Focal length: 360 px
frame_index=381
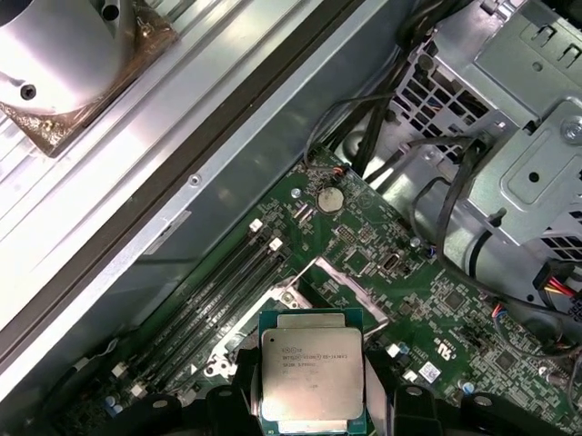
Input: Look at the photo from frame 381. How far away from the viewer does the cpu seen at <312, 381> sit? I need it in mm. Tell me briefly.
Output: About 146 mm from the camera.
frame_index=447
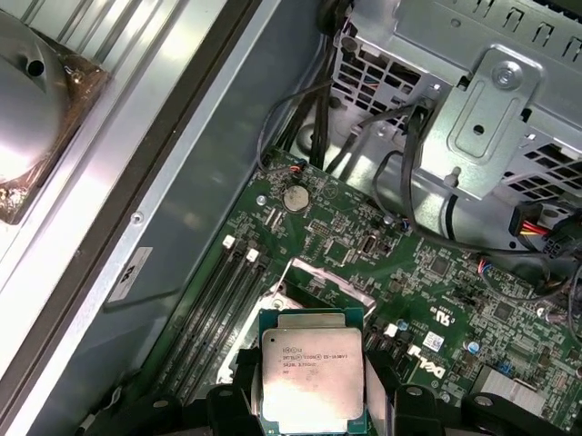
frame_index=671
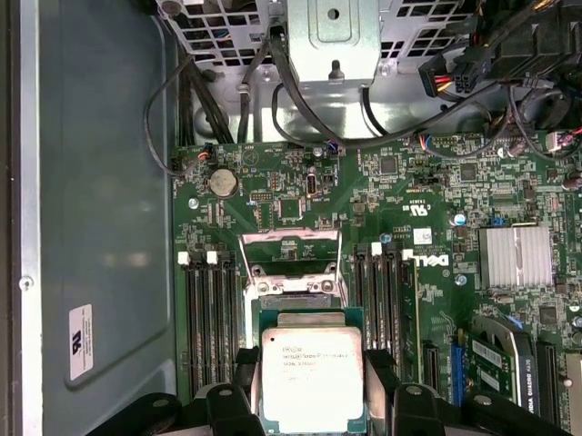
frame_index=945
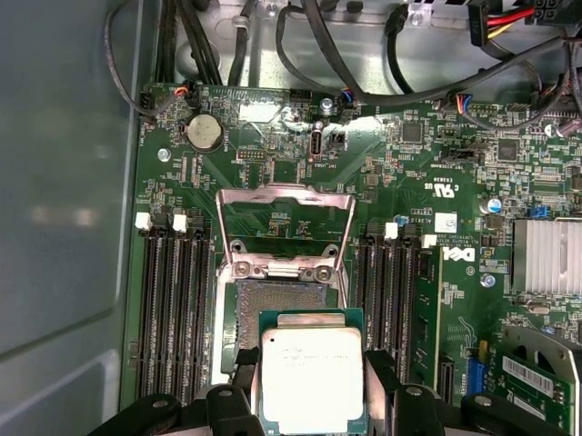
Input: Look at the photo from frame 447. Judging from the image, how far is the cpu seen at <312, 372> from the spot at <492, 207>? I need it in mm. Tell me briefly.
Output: Around 228 mm, point to point.
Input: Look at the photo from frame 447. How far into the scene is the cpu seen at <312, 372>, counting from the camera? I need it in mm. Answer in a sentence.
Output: It's roughly 146 mm from the lens.
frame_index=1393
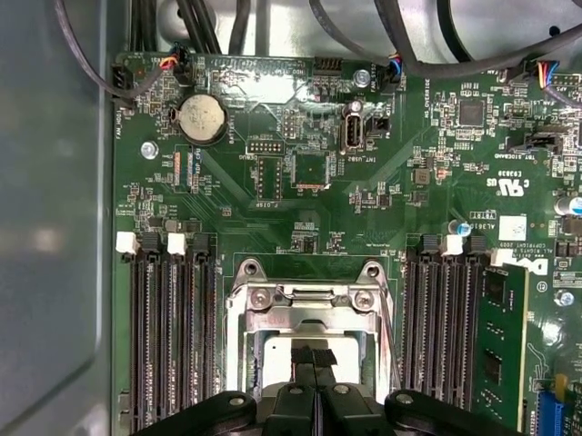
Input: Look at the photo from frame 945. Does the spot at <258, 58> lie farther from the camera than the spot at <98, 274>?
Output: Yes.
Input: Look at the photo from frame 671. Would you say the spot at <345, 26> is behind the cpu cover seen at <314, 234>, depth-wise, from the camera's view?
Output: No.
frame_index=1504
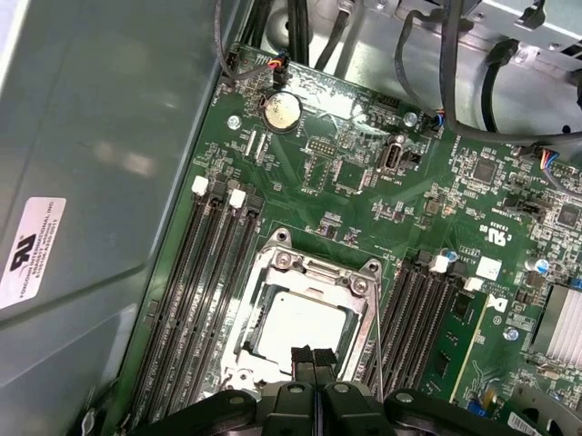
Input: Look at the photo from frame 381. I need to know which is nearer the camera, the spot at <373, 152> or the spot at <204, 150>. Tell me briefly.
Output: The spot at <204, 150>.
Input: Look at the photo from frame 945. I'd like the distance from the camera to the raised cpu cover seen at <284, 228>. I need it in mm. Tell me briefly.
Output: Maybe 212 mm.
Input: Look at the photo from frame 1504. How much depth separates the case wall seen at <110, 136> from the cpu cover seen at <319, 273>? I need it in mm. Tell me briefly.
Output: Just about 87 mm.
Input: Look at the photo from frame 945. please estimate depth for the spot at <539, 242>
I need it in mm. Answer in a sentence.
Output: Its depth is about 199 mm.
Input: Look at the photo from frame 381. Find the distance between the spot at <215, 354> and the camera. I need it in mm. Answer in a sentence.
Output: The camera is 275 mm from the spot at <215, 354>.
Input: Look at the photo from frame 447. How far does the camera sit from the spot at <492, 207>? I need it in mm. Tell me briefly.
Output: About 294 mm.
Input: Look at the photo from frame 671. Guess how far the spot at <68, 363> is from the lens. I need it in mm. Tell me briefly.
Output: Around 151 mm.
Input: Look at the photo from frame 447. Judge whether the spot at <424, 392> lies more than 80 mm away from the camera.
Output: Yes.
